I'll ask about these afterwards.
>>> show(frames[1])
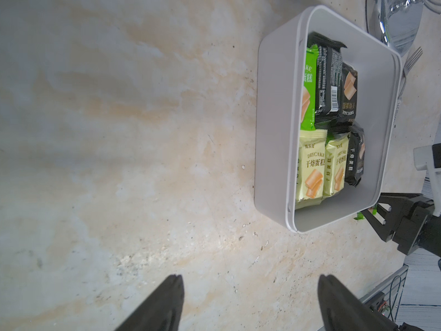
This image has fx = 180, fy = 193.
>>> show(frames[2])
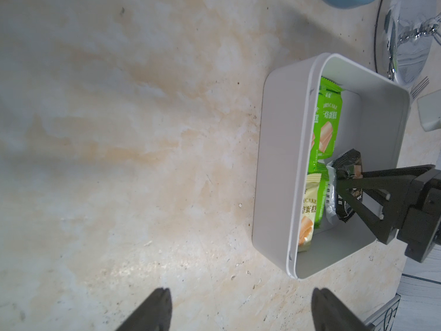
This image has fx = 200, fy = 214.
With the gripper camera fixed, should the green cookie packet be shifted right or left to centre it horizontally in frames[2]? left
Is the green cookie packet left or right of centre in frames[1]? right
